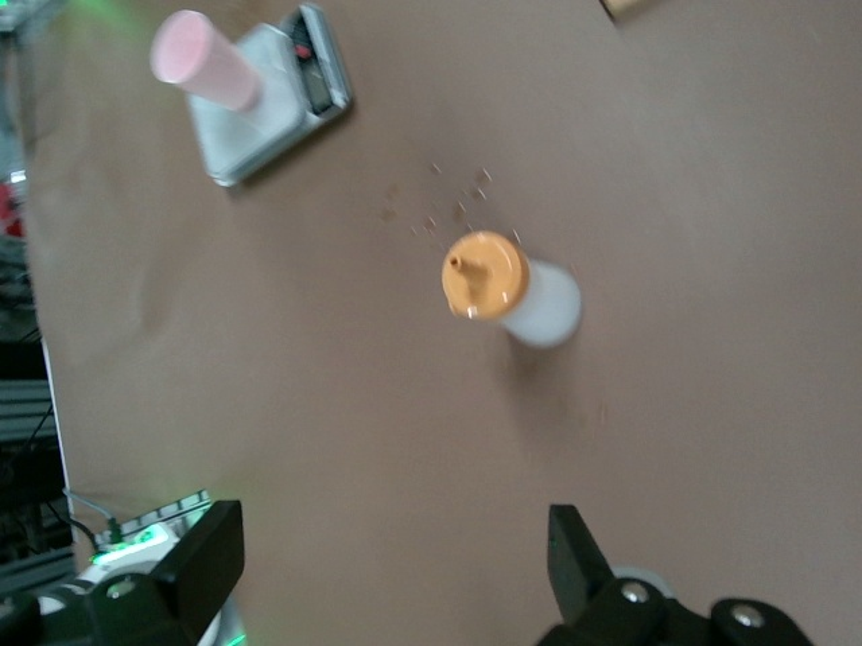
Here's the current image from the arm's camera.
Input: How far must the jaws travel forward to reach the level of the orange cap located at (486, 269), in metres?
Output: 0.16 metres.
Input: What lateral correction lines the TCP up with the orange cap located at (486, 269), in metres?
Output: Right: 0.04 metres.
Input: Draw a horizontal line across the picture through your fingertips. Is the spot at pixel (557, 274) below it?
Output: No.
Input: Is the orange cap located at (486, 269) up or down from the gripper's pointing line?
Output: Up.
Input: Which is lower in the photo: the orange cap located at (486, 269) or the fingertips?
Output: The fingertips.
